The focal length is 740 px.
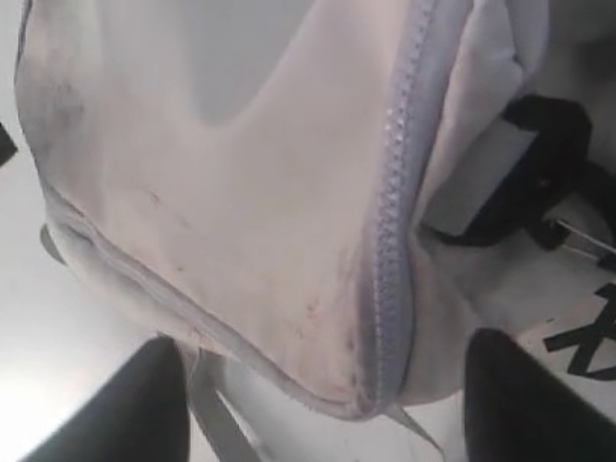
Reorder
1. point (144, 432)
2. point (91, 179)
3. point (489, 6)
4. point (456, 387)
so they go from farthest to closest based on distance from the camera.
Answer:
point (91, 179) > point (456, 387) > point (489, 6) > point (144, 432)

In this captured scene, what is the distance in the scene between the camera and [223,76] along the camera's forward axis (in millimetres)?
227

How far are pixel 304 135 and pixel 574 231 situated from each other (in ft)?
0.234

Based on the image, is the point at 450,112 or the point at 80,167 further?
the point at 80,167

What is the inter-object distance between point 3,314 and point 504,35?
0.540 metres

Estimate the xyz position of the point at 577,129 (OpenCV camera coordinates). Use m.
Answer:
(0.062, -0.023, 0.171)

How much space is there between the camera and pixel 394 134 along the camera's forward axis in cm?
15.9

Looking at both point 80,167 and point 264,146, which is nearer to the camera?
point 264,146

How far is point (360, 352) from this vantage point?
0.599ft

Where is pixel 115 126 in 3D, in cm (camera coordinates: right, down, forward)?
(-7.7, -4.2, 29.7)

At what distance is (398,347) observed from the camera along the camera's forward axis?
0.601ft

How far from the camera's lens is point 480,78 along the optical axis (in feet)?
0.490

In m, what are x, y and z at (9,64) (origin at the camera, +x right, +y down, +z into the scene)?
(-0.256, -0.143, 0.639)

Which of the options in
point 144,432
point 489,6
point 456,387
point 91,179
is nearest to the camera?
point 144,432

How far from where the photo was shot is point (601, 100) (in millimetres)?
189

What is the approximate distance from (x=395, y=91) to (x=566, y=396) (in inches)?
3.18

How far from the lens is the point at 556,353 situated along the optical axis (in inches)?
10.65

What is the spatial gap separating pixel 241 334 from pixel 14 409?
0.380 metres

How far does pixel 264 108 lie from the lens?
0.200 meters

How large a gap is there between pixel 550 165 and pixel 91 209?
24.2 centimetres

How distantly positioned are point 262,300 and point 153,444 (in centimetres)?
14.0

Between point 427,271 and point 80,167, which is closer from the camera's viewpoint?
point 427,271

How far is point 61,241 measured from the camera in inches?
15.43
